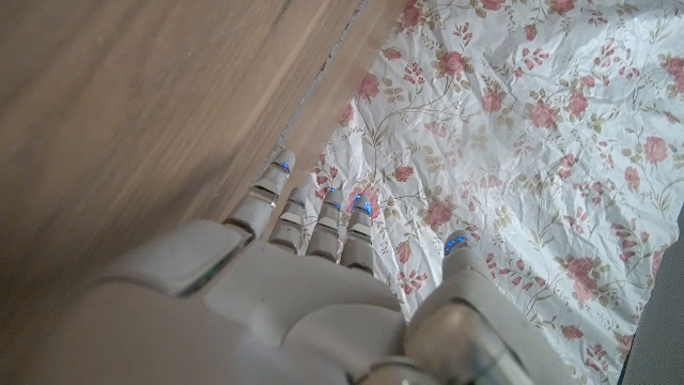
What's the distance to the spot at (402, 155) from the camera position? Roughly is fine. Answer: Around 22 in
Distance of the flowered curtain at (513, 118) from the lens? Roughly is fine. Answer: Around 22 in
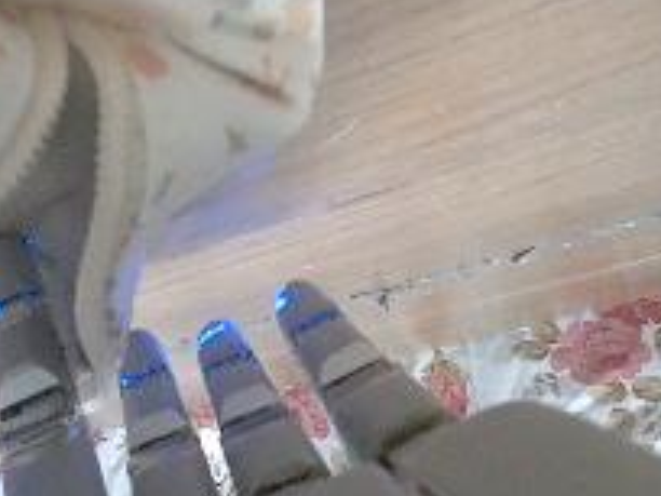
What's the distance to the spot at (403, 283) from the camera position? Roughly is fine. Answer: Around 14 in
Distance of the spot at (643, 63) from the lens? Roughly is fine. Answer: Around 8 in
